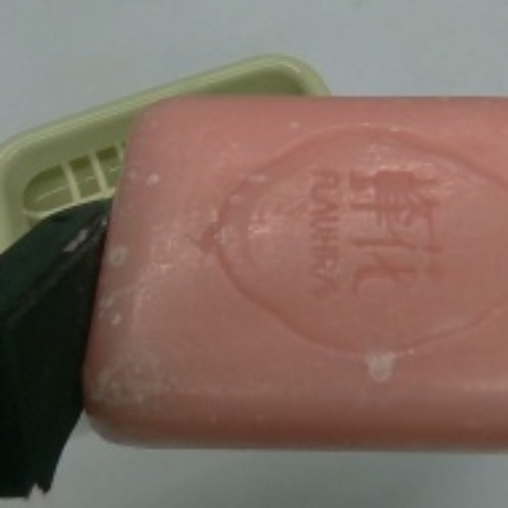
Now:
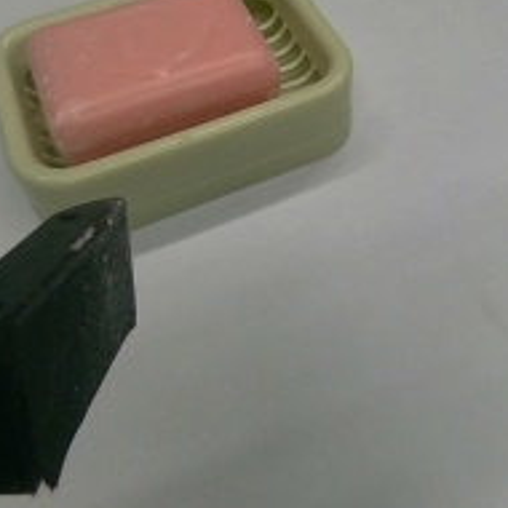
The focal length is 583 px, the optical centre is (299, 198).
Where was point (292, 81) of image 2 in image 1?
hidden
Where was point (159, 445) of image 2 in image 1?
out of view
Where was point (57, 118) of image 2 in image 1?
hidden
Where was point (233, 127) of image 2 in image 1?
hidden
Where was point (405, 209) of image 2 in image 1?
hidden
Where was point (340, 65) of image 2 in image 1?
hidden
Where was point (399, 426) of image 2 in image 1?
out of view
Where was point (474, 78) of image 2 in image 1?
out of view
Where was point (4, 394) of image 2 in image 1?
on the gripper
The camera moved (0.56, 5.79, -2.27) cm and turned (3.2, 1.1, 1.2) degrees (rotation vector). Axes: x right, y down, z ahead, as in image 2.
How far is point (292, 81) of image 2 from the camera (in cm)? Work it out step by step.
In image 1: hidden, so can't triangulate
Depth by eye ≈ 22.3 cm
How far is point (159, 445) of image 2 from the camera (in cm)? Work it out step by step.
In image 1: out of view, so can't triangulate
Depth by eye ≈ 16.6 cm
